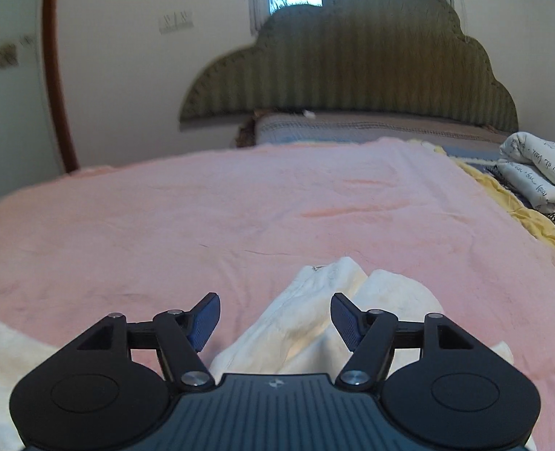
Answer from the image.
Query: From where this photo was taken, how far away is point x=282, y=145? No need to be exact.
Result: 0.56 meters.
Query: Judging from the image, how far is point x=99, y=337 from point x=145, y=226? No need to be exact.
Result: 0.29 meters.
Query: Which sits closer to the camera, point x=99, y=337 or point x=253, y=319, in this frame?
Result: Point x=99, y=337.
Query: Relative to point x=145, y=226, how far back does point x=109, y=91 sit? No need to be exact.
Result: 0.83 meters.
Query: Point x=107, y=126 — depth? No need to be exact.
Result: 1.26 meters.
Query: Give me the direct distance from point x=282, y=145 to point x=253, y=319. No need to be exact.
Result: 0.43 meters.
